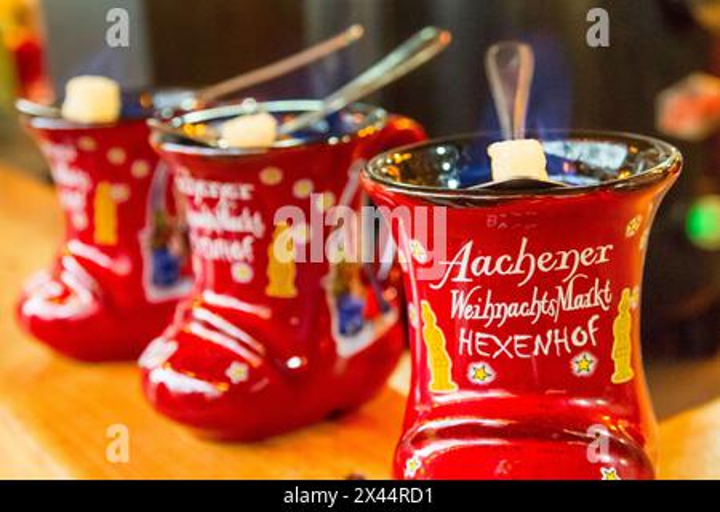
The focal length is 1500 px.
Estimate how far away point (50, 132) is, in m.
0.565
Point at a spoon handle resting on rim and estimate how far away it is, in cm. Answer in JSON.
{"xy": [376, 76], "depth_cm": 52.6}
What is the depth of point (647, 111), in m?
0.538
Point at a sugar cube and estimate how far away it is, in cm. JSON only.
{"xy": [517, 160], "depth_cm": 41.8}
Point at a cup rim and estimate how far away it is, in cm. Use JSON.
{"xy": [482, 196], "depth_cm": 39.4}
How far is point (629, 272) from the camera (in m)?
0.419
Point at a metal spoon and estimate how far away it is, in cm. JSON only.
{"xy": [231, 82], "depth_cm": 59.0}
